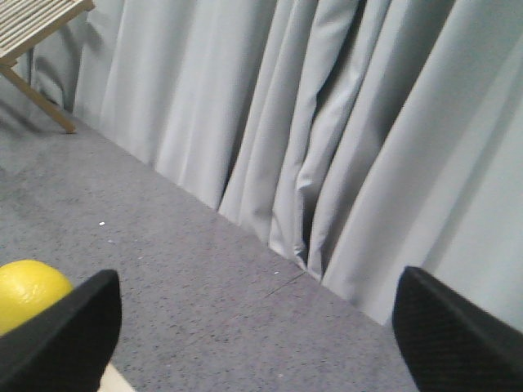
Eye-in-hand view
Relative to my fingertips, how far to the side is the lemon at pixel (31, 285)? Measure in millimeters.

194 mm to the left, more or less.

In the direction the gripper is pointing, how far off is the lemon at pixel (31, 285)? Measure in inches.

About 8 in.

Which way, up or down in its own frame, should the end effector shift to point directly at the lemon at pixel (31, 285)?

Move the gripper down.

